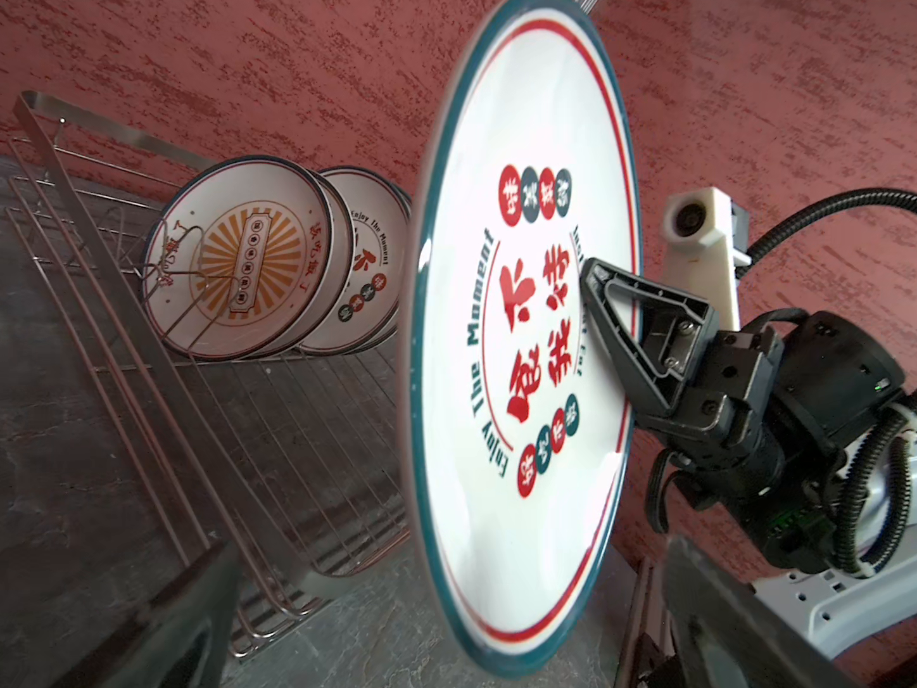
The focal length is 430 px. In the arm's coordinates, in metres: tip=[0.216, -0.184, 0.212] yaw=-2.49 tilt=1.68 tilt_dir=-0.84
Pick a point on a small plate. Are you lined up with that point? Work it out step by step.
Small plate: pixel (242, 235)
Where the gripper would land if lowered vertically: (447, 566)
Error right in the image ≈ -0.156 m
Error up in the image ≈ 0.315 m
Image right, in the arm's axes = (cos(yaw), sin(yaw)) = (cos(-2.49), sin(-2.49)) = (-0.795, -0.606)
Image up, in the arm's axes = (-sin(yaw), cos(yaw)) = (0.606, -0.795)
Move = error right × image right + error up × image up = -0.156 × (-0.795, -0.606) + 0.315 × (0.606, -0.795) = (0.315, -0.156) m
Goal = tip + move = (0.216, -0.184) + (0.315, -0.156) = (0.531, -0.340) m
Length of the move = √(0.315² + (-0.156)²) = 0.352 m
Lined up (within 0.02 m)? 0.352 ≥ 0.02, so no
